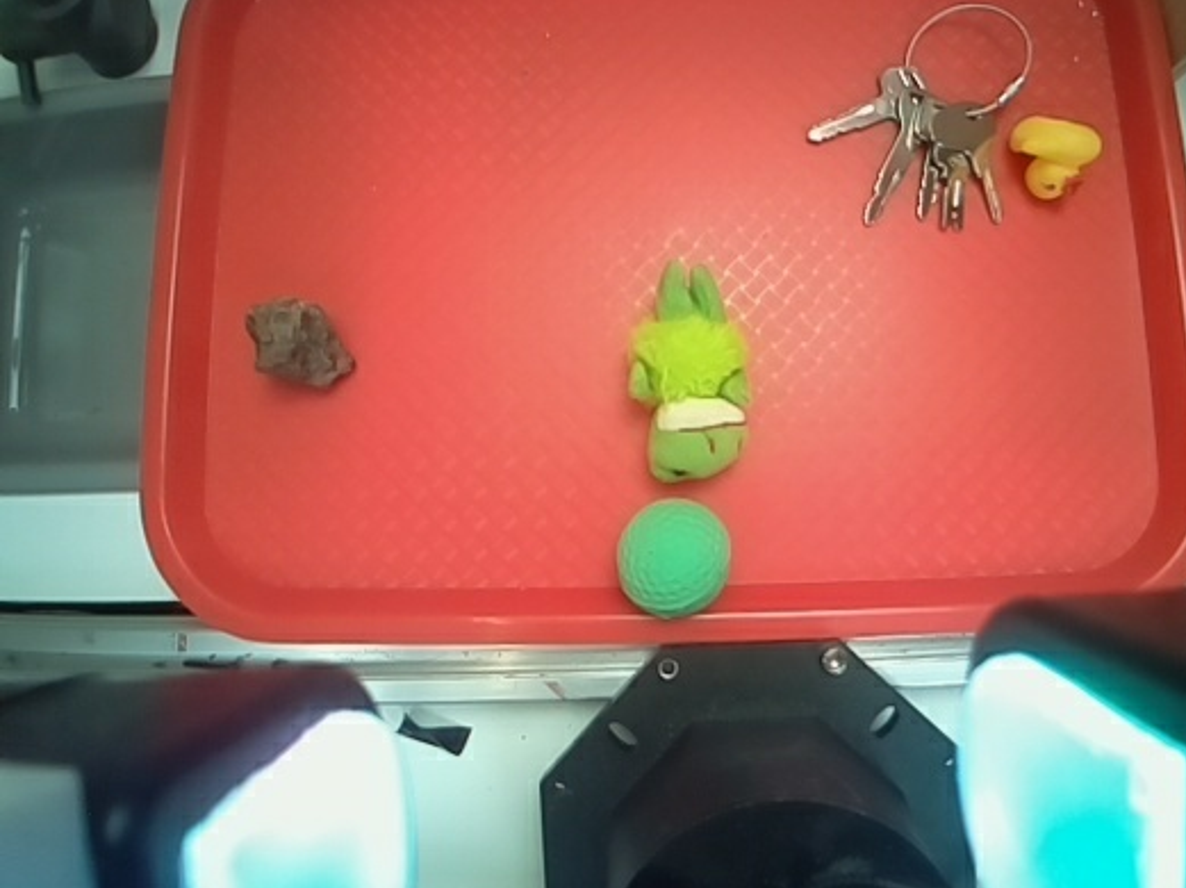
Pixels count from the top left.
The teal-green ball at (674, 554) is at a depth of 26 centimetres.
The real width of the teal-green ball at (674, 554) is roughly 4 centimetres.
